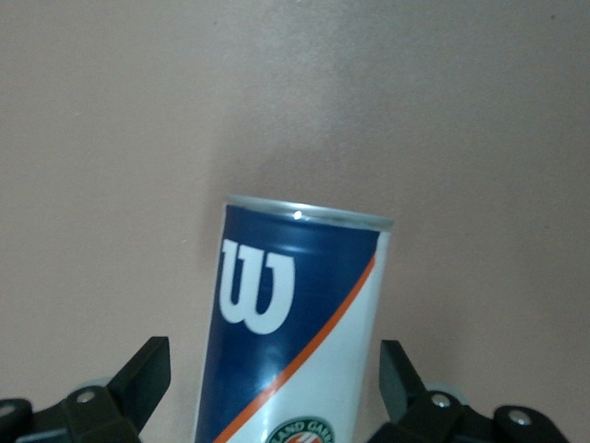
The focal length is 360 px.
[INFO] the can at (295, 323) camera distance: 5.0 inches
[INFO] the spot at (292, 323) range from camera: 5.0 inches
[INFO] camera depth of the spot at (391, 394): 5.2 inches
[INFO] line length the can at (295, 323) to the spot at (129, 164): 5.6 inches
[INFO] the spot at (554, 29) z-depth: 7.4 inches
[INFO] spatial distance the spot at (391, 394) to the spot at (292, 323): 1.8 inches
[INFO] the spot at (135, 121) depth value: 8.0 inches
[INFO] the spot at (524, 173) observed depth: 7.5 inches
